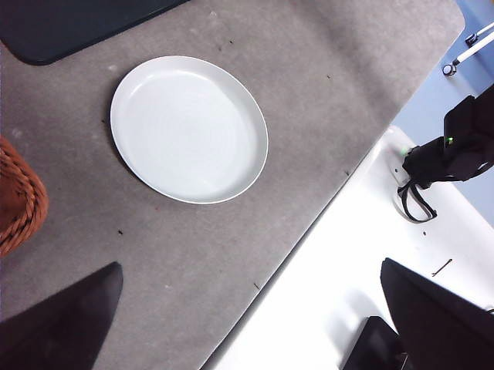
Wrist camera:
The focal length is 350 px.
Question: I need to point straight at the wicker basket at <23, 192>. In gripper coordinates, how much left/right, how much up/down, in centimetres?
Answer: 18.0 cm left, 3.0 cm down

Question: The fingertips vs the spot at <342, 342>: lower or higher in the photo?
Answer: Higher

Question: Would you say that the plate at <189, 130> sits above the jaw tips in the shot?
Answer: Yes

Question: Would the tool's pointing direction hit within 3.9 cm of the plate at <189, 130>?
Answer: No

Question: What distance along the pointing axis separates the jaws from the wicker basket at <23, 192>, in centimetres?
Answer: Roughly 15.0 cm

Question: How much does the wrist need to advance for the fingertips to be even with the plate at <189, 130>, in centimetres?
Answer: Roughly 31.1 cm

